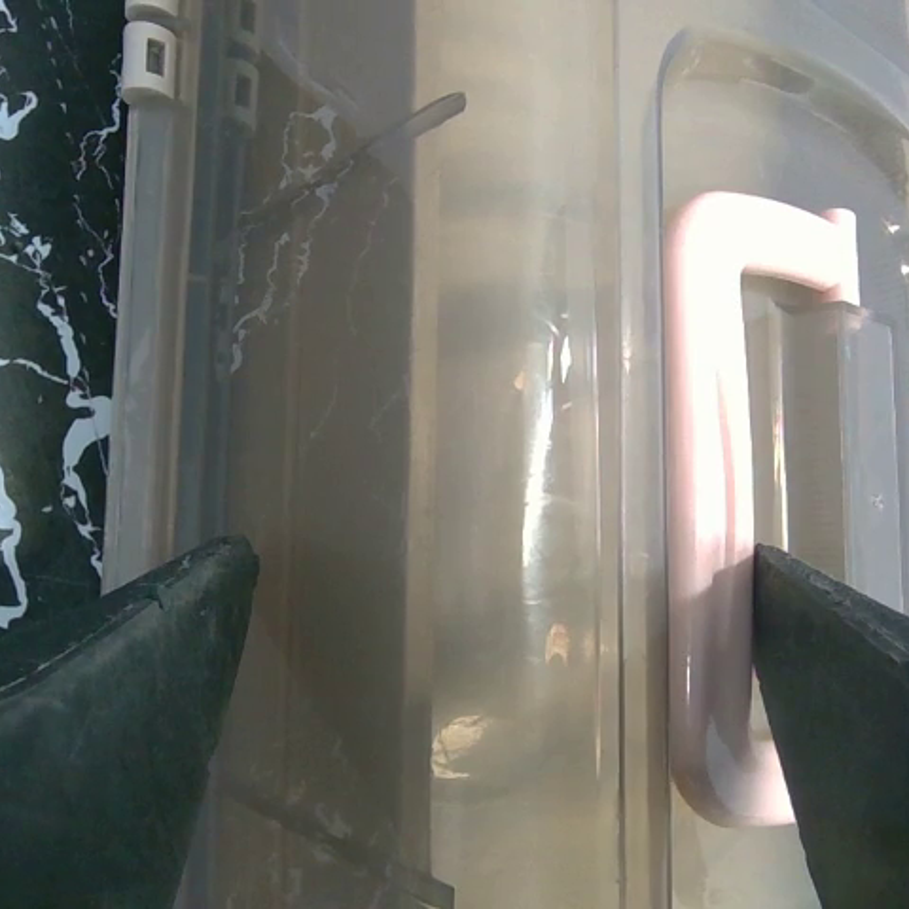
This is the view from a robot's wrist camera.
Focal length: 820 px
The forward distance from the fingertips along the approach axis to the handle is 5.4cm.
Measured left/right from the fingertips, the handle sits 4.7cm to the right.
